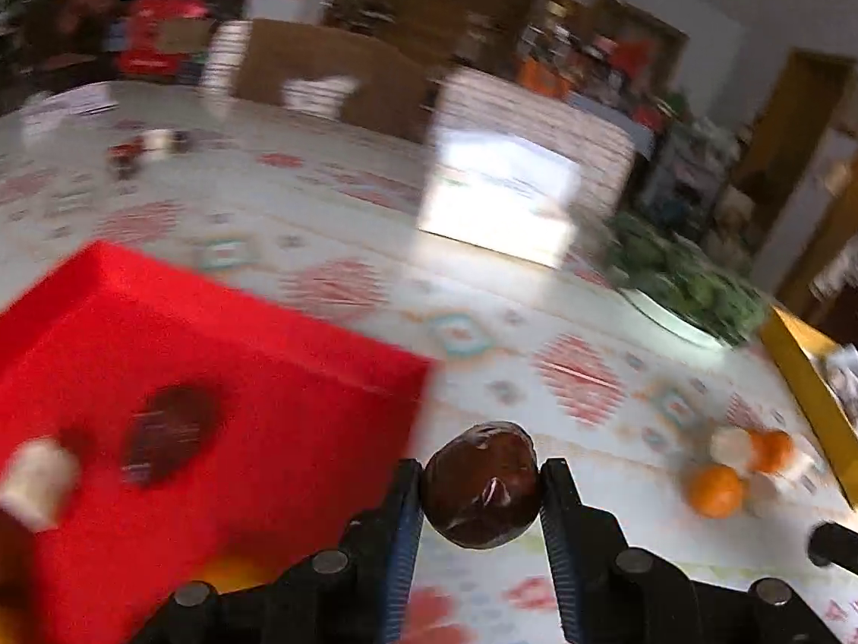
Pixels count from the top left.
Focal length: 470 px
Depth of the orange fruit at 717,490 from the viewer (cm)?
24.8 centimeters.

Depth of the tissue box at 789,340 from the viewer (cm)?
48.9 centimeters.

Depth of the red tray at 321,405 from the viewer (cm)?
22.6 centimeters.

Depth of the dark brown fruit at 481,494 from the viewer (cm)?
10.4 centimeters.

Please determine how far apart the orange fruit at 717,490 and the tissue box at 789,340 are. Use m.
Estimated: 0.352 meters.

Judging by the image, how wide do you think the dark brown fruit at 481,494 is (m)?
About 0.028 meters, judging by the image.

